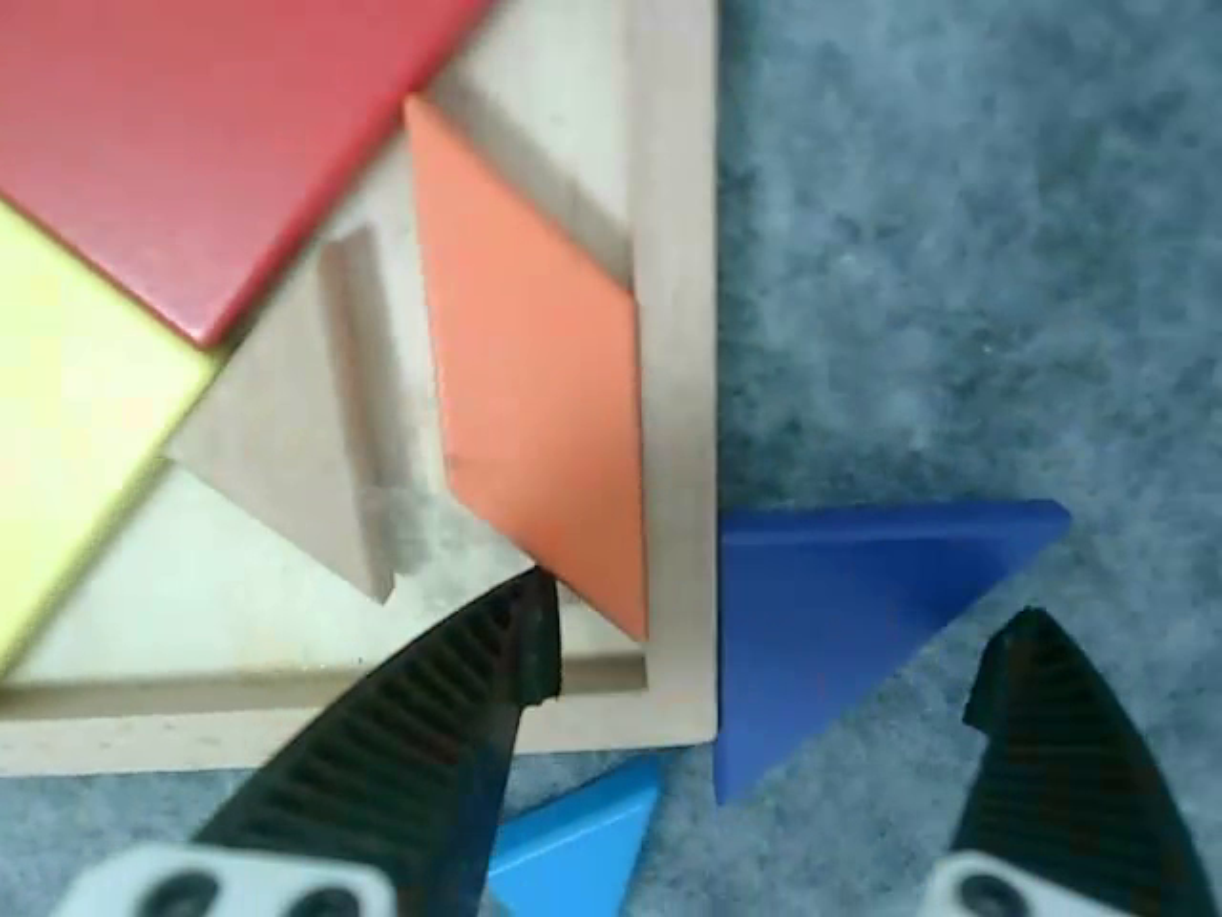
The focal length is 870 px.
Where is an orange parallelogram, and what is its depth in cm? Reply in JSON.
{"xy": [524, 400], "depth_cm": 12.0}
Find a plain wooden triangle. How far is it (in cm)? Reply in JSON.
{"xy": [287, 461], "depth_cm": 12.3}
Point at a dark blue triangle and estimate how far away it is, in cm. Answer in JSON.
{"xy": [842, 614], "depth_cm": 12.8}
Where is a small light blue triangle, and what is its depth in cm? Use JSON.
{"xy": [573, 851], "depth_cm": 13.7}
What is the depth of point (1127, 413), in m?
0.122
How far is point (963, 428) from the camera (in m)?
0.122
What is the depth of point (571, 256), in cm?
11.4
